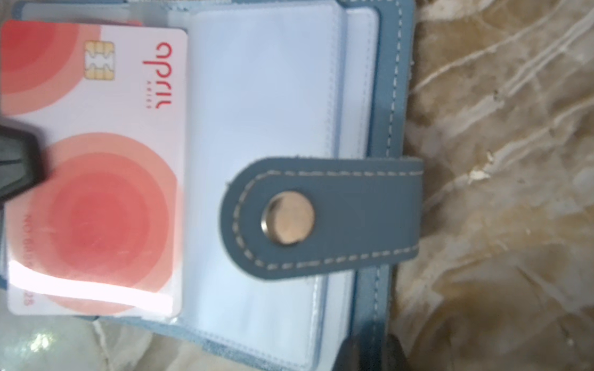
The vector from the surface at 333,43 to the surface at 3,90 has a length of 11 cm.
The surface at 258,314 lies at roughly 11 cm from the camera.
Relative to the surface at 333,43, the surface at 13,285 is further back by 5 cm.
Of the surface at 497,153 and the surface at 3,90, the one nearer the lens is the surface at 497,153.
